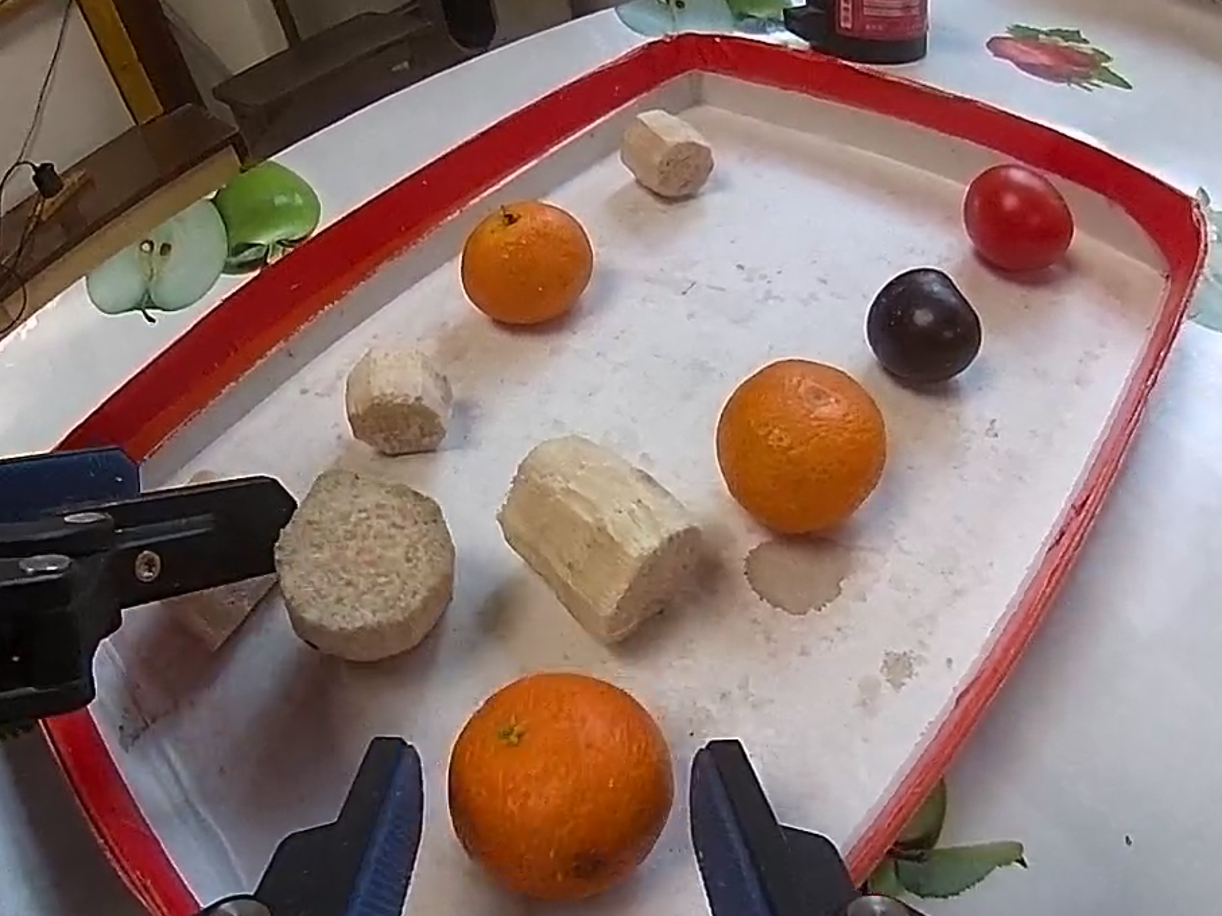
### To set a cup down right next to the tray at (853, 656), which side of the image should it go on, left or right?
right

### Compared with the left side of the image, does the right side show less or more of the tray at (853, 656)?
more

